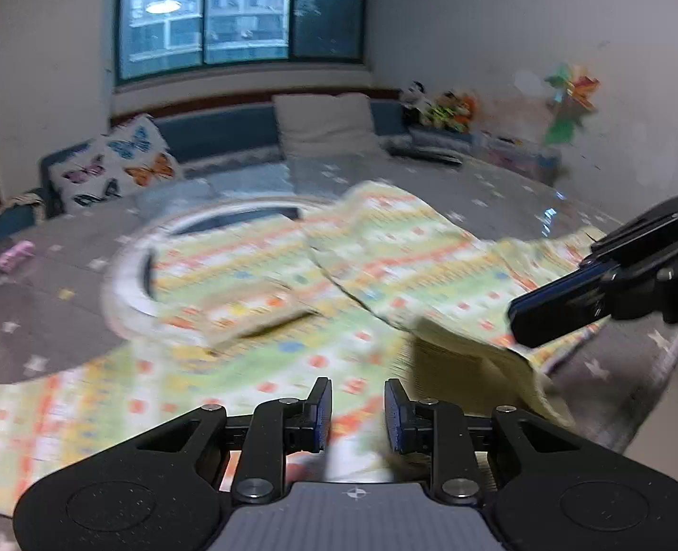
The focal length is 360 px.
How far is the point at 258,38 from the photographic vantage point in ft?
7.567

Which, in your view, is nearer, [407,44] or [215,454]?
[215,454]

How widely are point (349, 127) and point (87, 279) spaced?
189.0 cm

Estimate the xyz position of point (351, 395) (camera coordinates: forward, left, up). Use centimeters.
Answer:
(18.8, -0.6, -6.6)

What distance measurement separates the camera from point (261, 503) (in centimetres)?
5.5

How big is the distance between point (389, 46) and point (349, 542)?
3060mm

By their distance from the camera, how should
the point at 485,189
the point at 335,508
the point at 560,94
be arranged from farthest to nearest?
the point at 560,94
the point at 485,189
the point at 335,508

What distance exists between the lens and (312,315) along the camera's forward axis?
248mm

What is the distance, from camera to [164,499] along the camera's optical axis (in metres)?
0.049

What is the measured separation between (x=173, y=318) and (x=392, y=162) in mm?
570

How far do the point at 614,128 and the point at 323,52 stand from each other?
2329 millimetres

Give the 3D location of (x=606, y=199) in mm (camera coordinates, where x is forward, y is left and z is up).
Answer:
(1326, -1283, 400)

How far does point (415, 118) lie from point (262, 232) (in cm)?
215.1

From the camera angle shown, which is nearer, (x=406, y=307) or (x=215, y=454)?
(x=215, y=454)

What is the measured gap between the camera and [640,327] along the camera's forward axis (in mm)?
240

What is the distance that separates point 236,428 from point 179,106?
2261mm

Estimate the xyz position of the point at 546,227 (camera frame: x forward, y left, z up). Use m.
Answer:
(0.425, -0.285, 0.071)

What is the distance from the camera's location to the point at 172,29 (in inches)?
77.13

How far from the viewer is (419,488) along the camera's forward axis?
0.187 ft

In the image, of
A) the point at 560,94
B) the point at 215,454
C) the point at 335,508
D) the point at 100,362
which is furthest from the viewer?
the point at 560,94

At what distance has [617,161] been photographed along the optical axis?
1.208 meters

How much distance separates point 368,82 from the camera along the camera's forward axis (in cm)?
273.3

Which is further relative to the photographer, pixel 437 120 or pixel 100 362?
pixel 437 120
